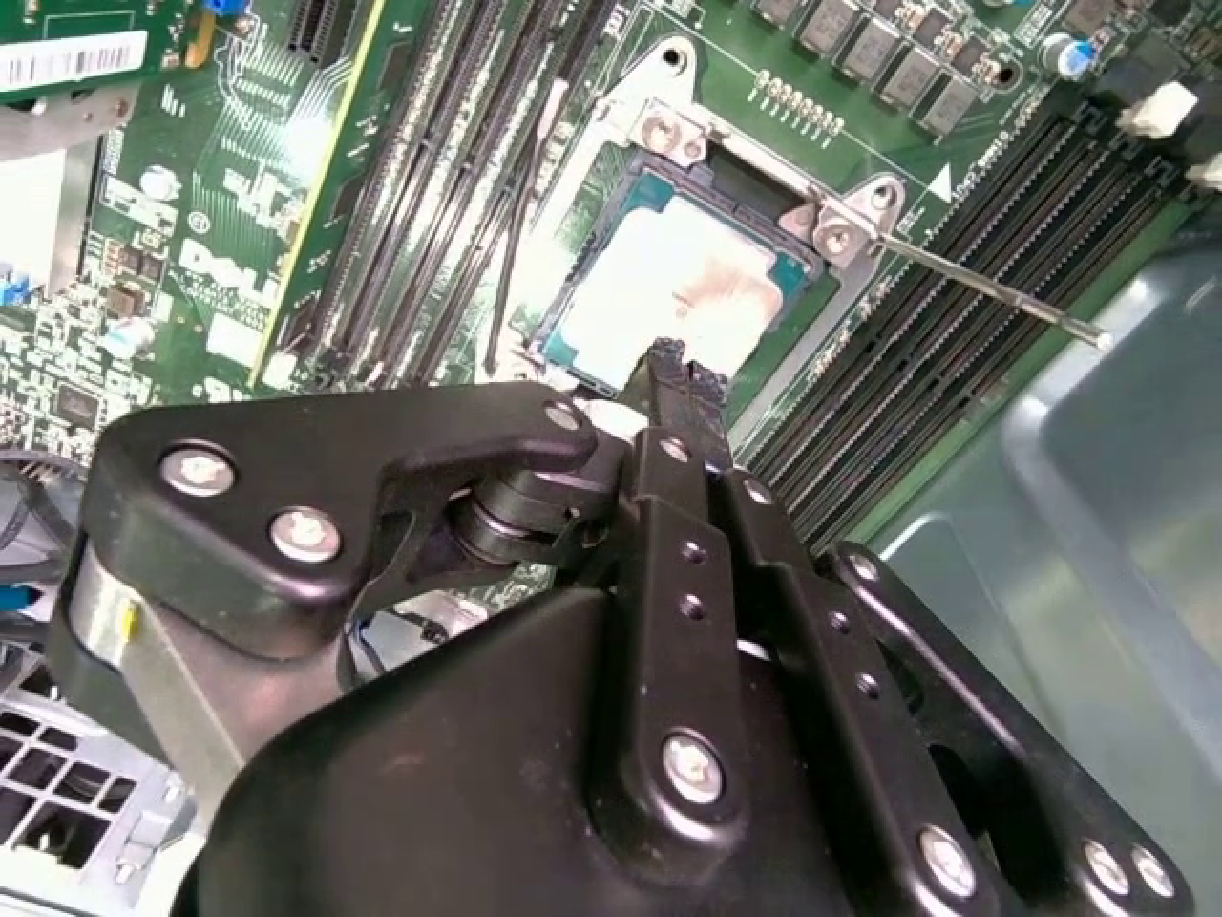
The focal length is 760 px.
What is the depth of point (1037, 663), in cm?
15.7
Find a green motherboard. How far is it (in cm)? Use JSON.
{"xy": [384, 157], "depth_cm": 16.9}
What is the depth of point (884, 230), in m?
0.174
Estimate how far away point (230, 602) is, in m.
0.066
